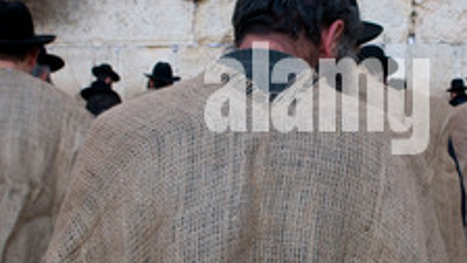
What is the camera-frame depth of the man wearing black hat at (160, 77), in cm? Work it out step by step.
Edges: (145, 78), (180, 78)
True span across the view ≈ 31.4 cm
Apparent span = 180 - 145 = 35 px
Focal length ≈ 730 px
Distance = focal length · true span / apparent span = 730 · 31.4 / 35 = 654.9 cm
